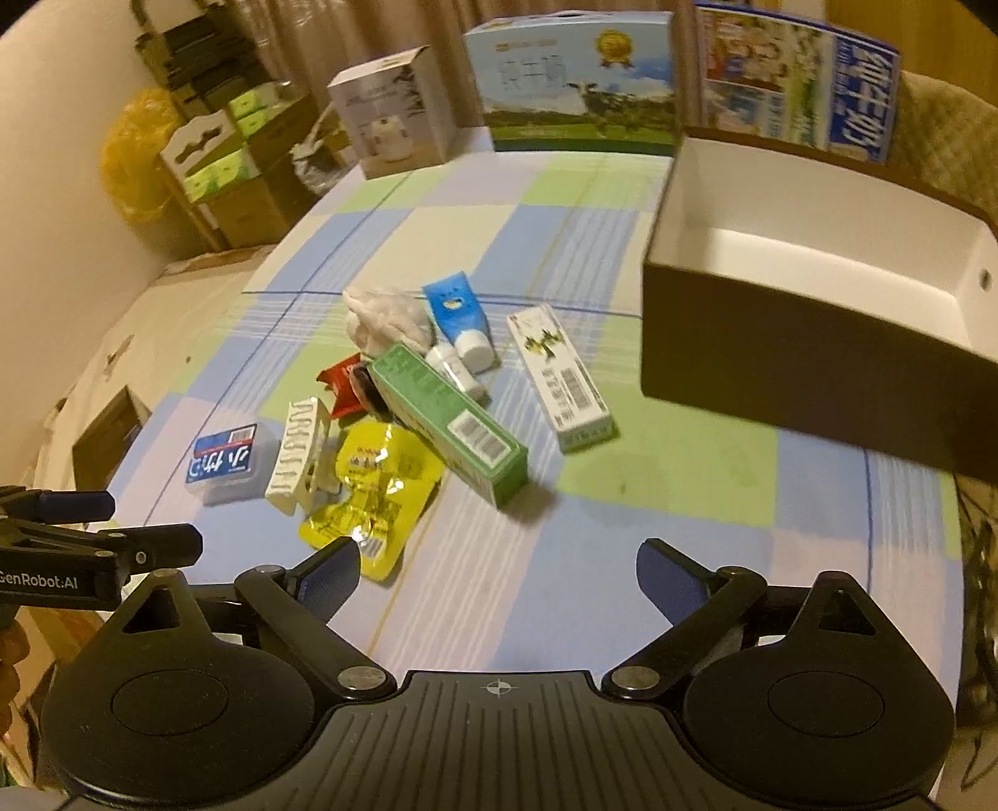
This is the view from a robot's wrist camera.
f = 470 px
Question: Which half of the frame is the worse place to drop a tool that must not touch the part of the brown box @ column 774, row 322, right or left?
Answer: right

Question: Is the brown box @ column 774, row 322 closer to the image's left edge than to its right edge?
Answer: no

